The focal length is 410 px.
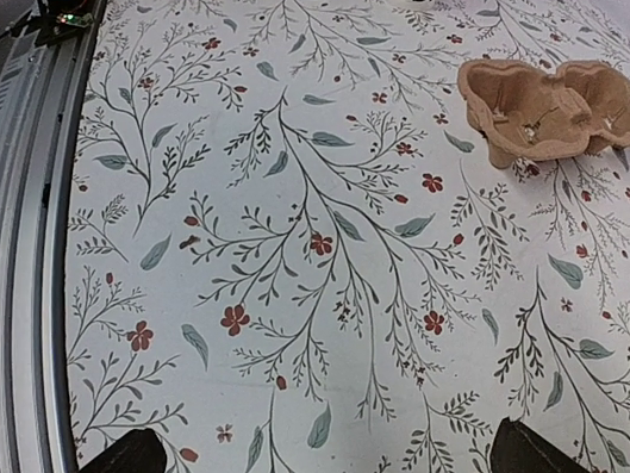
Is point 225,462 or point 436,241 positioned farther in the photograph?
point 436,241

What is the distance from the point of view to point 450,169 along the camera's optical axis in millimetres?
294

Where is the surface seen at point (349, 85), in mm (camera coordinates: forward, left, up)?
(335, -30, 131)

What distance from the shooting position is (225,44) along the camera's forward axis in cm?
36.5

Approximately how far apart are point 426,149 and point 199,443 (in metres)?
0.260

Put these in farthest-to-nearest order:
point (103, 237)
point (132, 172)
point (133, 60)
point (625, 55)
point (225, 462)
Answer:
point (625, 55) > point (133, 60) > point (132, 172) > point (103, 237) > point (225, 462)

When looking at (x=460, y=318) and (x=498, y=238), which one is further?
(x=498, y=238)

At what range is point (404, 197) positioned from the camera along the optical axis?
0.282 meters

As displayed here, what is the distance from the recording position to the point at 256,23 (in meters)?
0.382

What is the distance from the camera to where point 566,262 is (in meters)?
0.259

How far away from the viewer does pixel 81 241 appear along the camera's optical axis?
0.266m

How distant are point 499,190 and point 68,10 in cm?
53.5

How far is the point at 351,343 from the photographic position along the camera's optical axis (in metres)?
0.235

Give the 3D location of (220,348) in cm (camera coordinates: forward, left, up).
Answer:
(23.4, 5.7, -6.7)

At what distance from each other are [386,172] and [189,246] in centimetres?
14.9

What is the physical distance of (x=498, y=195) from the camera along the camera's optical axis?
0.284 meters

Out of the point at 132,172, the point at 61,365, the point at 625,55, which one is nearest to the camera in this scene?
the point at 61,365

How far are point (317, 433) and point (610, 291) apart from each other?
0.235 meters

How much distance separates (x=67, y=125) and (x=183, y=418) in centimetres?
28.2

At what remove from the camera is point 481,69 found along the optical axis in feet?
0.947

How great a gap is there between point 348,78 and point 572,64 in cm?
21.2

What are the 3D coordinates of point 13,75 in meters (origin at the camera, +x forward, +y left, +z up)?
(0.365, 0.357, 0.193)

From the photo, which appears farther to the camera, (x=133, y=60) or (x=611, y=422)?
(x=133, y=60)
